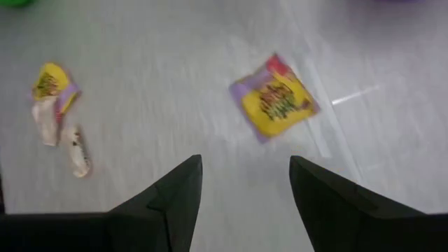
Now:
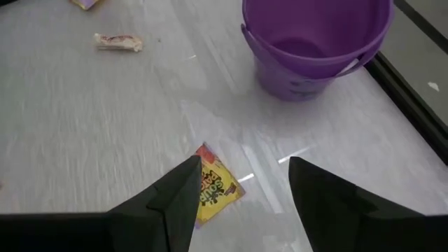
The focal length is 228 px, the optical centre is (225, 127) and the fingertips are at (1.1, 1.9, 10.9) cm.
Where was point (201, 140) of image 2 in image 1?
[272, 50]
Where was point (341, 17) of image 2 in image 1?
out of view
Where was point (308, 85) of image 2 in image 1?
out of view
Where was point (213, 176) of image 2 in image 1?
[284, 89]
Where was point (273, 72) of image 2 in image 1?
out of view
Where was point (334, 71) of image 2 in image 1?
out of view
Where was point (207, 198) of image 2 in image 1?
[276, 113]
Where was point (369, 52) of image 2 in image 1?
out of view
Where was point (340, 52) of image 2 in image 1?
out of view
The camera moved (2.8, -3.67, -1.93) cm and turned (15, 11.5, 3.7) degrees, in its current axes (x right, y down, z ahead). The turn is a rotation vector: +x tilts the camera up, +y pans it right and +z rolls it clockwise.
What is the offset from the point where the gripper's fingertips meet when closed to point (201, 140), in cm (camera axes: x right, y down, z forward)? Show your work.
Match in image 1: (272, 50)
Lens distortion: small
Corrected for the turn = (272, 50) rotated by (-15, -11.5, -3.7) degrees = (221, 112)
Disparity in y = 112 - 140 = -28 px
Pixels from centre = 112 - 127 = -15 px
Depth = (focal length * move down - pixels from centre * move ahead) / disparity = (228 * (-3.67) - (-15) * (-1.93)) / (-28) = (-836.76 - 28.95) / (-28) = -865.71 / (-28) = 30.9 cm
Right of the camera = (x - centre x) * depth / focal length = (201 - 225) * 30.9 / 228 = -3.3 cm
Down from the camera = (y - centre y) * depth / focal length = (140 - 127) * 30.9 / 228 = 1.8 cm
From the fingertips = (right, down, depth) - fingertips = (-3.3, 1.8, 30.9) - (1.1, 1.9, 10.9) = (-4.4, -0.1, 20.0) cm
Between the fingers? no
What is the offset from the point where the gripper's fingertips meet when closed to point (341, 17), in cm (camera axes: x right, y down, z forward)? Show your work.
Match in image 1: out of view, so can't triangulate
Estimated depth ~ 28.0 cm
Right of the camera ~ 14.5 cm
Down from the camera ~ -13.7 cm
From the fingertips = (right, down, depth) - fingertips = (14.5, -13.7, 28.0) - (1.1, 1.9, 10.9) = (13.4, -15.6, 17.1) cm
Between the fingers? no
